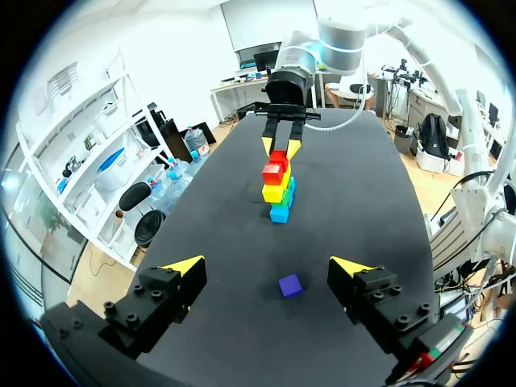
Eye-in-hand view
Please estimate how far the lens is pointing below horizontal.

~44°

